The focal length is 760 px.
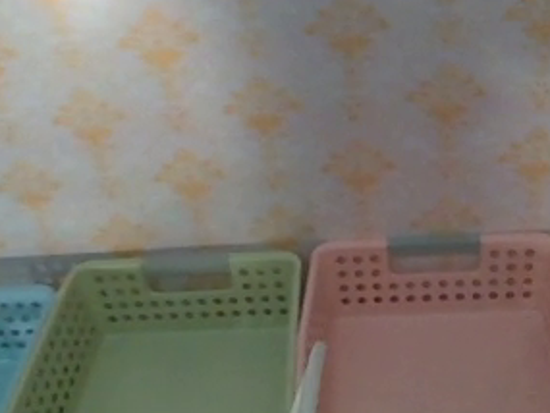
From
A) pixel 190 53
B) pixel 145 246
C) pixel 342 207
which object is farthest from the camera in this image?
pixel 145 246

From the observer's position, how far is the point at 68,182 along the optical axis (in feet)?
2.15

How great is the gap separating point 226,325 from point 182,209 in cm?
12.1

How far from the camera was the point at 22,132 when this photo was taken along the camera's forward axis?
0.63 m

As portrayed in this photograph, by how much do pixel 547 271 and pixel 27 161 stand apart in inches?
17.72

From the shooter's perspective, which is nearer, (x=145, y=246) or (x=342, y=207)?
(x=342, y=207)

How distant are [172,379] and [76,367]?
0.08 metres

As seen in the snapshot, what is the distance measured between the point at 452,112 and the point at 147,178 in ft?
0.85

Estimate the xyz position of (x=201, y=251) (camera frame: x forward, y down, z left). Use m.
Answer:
(0.687, 0.041, 0.065)

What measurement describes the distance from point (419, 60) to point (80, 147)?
0.29 meters

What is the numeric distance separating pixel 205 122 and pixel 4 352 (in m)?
0.30

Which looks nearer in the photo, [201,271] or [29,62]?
[29,62]

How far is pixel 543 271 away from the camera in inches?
25.15

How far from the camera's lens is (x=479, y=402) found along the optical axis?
605 mm

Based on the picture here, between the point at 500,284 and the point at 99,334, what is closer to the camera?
the point at 500,284

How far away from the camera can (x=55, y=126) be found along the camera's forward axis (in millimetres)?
624

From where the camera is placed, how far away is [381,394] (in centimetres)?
62.5

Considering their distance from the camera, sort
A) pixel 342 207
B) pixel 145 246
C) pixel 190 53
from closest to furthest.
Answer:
pixel 190 53 → pixel 342 207 → pixel 145 246

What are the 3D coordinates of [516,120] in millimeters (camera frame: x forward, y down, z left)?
(579, -67, -188)

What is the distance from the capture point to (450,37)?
0.54 meters

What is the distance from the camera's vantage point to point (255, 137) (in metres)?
0.61

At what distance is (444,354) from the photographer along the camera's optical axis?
2.127 feet

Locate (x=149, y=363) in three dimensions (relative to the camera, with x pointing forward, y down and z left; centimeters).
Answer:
(68.9, 14.1, 11.2)
